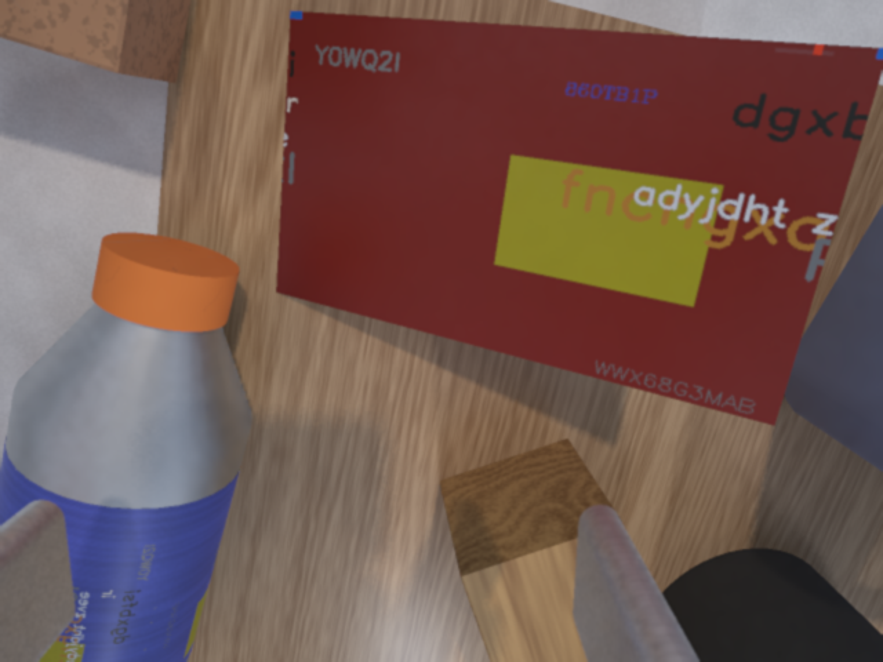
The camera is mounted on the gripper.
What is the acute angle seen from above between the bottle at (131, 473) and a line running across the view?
72 degrees.
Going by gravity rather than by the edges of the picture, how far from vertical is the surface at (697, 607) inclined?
1 degree.
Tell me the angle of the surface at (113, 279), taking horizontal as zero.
33 degrees.
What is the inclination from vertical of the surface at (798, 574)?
1 degree.
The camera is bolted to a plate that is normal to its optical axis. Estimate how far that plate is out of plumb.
70 degrees.
